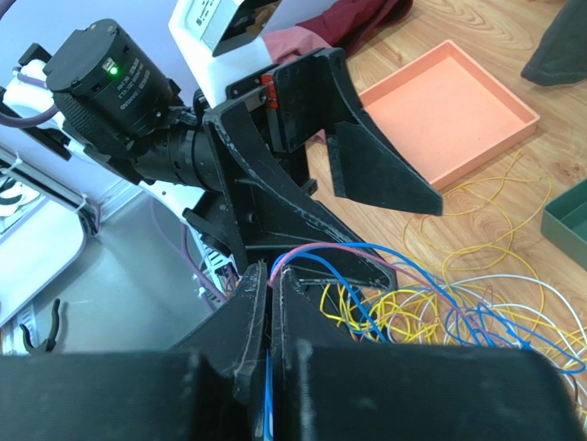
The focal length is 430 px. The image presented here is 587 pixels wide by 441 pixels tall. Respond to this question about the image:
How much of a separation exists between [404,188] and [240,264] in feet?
0.384

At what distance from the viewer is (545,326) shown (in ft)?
1.444

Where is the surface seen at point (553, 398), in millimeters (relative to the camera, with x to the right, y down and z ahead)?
(19, 13, 33)

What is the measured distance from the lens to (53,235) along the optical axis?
2.584ft

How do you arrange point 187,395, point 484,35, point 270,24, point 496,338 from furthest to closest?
point 270,24 > point 484,35 > point 496,338 > point 187,395

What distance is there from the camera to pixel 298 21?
728 mm

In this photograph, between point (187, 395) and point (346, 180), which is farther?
point (346, 180)

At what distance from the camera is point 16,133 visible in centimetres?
63.3

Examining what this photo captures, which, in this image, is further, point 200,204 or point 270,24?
point 270,24

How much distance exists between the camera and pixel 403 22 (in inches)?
27.45

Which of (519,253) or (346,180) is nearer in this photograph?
(346,180)

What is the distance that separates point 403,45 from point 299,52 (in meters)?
0.167

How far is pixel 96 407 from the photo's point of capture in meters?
0.031

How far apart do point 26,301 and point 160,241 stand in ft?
0.925

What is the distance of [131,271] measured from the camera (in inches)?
27.04

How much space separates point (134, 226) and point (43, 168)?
7.07 inches

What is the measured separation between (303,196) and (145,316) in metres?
0.506

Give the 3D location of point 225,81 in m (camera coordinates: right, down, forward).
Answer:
(-0.036, -0.073, 0.223)

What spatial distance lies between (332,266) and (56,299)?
0.667m

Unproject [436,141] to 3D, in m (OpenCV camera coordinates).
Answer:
(0.190, -0.106, 0.579)

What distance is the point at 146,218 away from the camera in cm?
72.8

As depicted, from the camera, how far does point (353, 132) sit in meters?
0.275

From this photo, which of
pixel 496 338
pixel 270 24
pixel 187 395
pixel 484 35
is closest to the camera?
pixel 187 395
